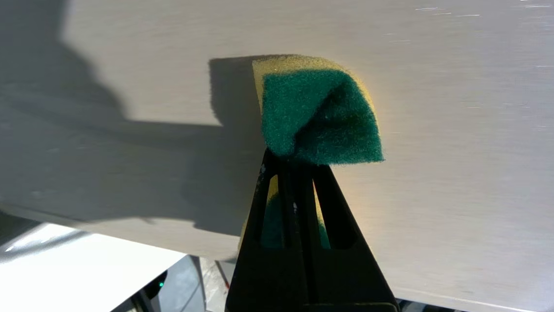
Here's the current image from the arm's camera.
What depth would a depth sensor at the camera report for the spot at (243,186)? 170 millimetres
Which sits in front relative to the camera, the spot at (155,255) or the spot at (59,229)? The spot at (59,229)
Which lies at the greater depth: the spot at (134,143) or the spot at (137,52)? The spot at (134,143)
